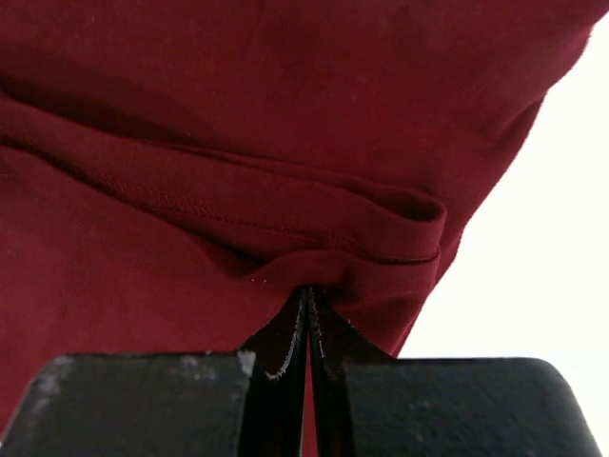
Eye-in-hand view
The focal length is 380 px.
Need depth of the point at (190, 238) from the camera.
approx. 13.5 cm

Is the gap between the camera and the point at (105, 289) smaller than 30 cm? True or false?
true

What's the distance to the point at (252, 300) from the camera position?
approx. 14.7 cm

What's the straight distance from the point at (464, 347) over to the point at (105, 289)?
approx. 15.5 cm

